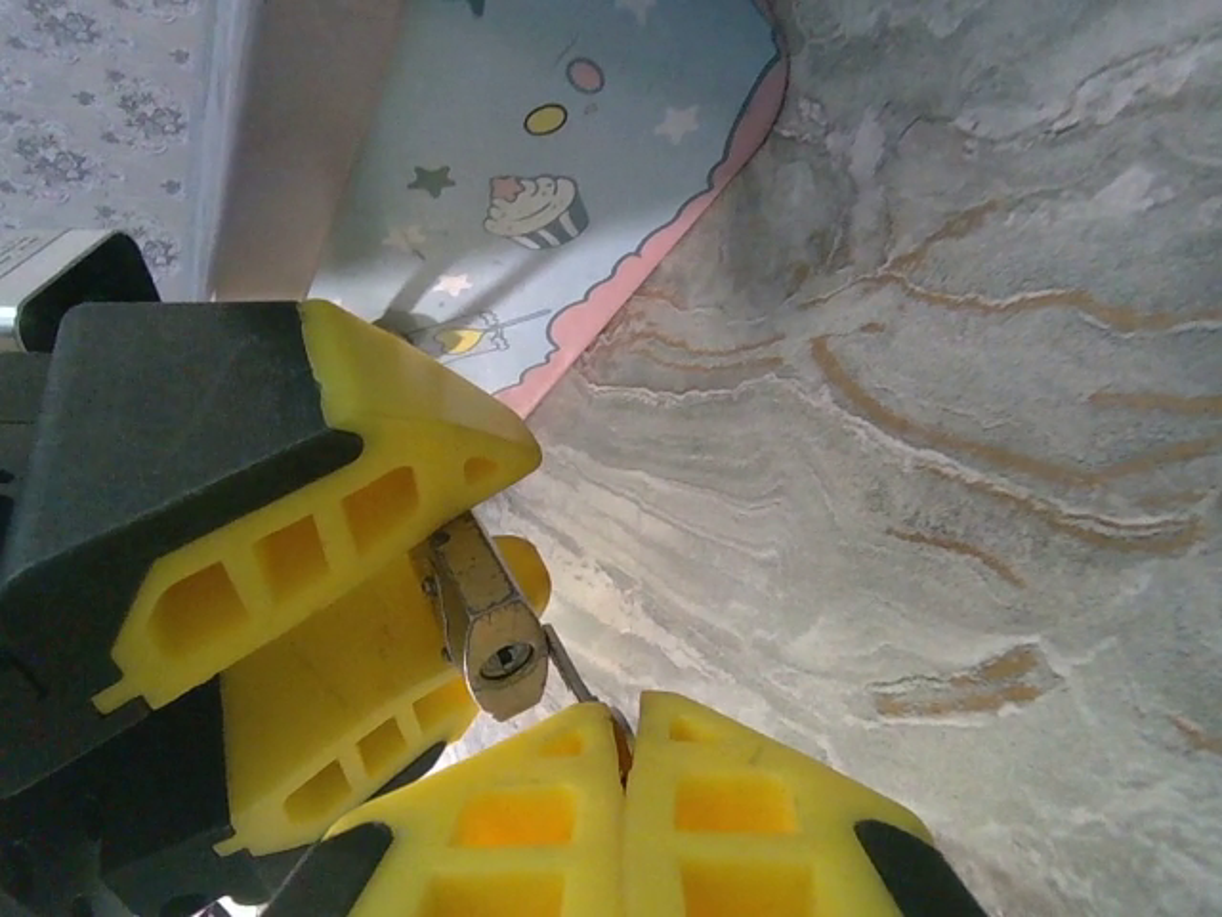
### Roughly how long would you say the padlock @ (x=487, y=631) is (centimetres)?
2.6 cm

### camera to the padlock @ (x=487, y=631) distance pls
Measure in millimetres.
92 mm

